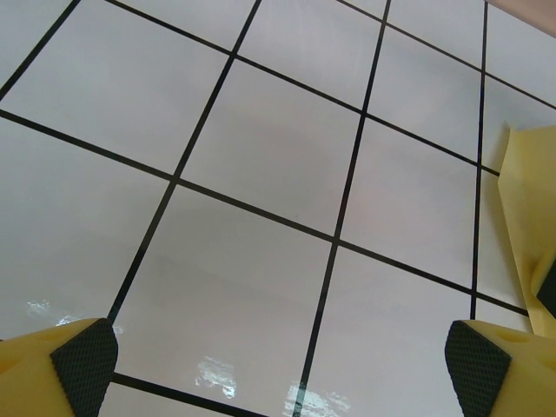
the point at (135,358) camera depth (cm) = 15.7
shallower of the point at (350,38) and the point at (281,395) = point at (281,395)
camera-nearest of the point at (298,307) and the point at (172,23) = point at (298,307)
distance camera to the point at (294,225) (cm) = 20.2
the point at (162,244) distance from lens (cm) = 17.8
